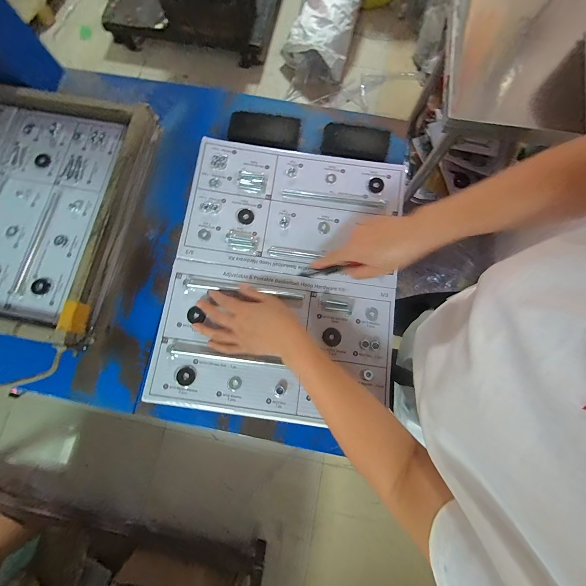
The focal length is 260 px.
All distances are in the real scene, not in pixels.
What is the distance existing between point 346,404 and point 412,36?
9.122 feet

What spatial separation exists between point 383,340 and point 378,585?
70.79 inches

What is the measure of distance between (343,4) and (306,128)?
6.387 ft

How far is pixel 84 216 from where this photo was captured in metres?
0.491

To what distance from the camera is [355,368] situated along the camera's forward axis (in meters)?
0.432

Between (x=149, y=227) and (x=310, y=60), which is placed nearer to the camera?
(x=149, y=227)

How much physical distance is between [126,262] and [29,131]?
1.192ft

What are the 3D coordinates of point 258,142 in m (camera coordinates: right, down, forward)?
(-0.069, -0.302, 0.514)

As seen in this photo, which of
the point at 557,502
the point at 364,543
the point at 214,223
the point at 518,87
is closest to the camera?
the point at 557,502

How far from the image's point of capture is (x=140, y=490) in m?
1.304

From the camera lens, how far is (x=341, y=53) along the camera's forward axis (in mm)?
1709

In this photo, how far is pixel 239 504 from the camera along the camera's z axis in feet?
4.239

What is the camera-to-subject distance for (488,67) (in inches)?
48.35

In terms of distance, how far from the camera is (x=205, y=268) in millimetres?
466

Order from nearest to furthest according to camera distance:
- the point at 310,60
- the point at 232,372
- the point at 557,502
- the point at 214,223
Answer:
the point at 557,502 → the point at 232,372 → the point at 214,223 → the point at 310,60

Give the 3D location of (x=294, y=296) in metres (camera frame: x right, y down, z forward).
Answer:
(0.003, 0.006, 0.453)

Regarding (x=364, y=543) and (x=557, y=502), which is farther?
(x=364, y=543)

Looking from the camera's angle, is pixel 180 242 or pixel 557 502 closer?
pixel 557 502

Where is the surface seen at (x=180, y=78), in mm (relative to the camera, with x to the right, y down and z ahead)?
(-884, -1685, 2006)

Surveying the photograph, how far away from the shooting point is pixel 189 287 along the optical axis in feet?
1.501

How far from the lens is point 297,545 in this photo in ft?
4.339

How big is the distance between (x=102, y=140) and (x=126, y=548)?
5.092 feet

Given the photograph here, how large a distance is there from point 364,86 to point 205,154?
1860 mm
